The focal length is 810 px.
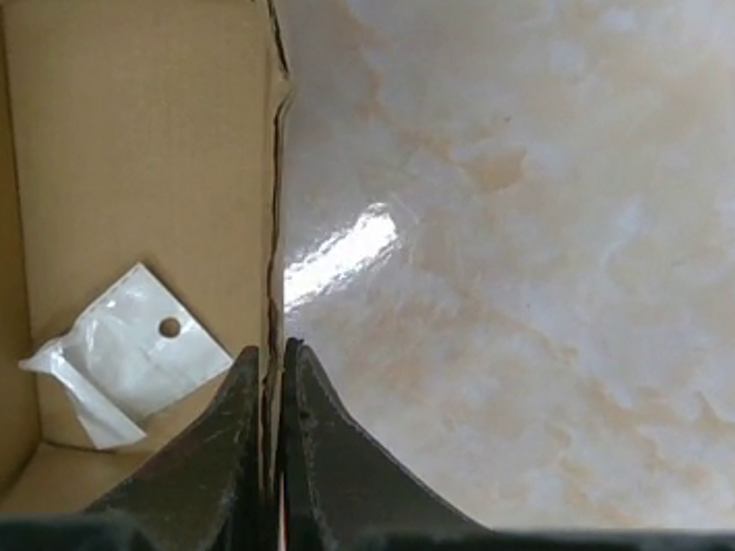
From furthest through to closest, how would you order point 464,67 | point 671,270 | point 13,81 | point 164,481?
point 671,270 → point 464,67 → point 13,81 → point 164,481

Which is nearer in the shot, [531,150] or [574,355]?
[531,150]

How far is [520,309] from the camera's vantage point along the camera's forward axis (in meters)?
0.313

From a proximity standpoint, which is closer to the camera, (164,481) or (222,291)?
(164,481)

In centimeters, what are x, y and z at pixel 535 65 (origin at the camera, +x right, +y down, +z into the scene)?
(5.8, -7.3, 28.6)

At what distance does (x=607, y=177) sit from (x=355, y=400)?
12.5 cm

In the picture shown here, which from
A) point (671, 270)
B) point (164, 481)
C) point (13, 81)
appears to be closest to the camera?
point (164, 481)

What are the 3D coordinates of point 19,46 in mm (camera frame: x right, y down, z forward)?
(-111, -73, 249)

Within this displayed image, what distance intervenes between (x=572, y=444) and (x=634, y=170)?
111 millimetres

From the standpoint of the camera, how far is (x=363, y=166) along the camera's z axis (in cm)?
28.9

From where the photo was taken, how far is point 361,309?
30.5cm

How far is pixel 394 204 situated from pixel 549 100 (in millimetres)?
65

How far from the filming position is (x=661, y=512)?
13.73 inches

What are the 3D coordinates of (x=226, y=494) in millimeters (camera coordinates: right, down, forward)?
(-14, 22, 82)

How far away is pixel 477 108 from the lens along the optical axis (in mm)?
288

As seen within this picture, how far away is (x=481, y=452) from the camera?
0.330 meters

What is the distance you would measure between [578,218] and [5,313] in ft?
0.676

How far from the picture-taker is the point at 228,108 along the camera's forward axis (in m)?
0.263

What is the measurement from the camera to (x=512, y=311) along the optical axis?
12.32 inches

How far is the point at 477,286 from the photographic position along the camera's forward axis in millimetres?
308

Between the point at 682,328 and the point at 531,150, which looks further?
the point at 682,328

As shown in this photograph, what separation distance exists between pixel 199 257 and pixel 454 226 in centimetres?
9.3

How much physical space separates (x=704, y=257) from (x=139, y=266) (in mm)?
209
